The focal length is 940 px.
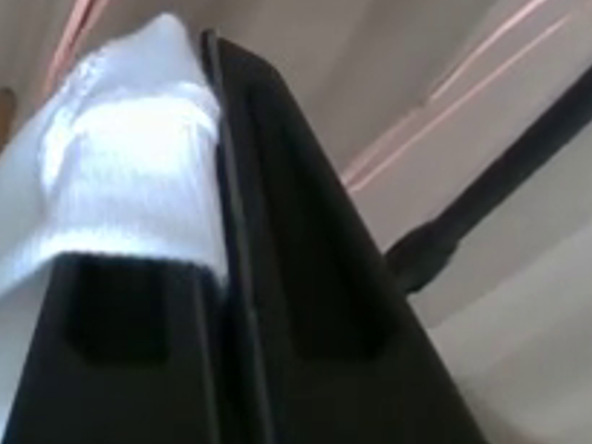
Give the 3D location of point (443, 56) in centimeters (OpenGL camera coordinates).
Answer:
(14.6, 17.0, -97.8)

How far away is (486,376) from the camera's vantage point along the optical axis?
54.96 inches

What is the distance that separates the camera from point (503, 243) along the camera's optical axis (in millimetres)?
1160

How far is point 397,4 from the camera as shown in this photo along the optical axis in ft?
3.375

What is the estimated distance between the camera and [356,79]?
1.122 m

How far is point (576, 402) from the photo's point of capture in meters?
1.289

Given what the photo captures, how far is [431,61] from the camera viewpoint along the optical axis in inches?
39.38

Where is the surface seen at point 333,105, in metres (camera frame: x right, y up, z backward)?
(0.044, 0.146, -1.175)

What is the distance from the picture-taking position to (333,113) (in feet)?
3.863

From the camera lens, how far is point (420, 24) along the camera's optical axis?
1.002 metres

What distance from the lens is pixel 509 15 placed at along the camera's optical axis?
914mm

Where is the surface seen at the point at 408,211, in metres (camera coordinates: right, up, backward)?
(0.137, 0.016, -1.239)
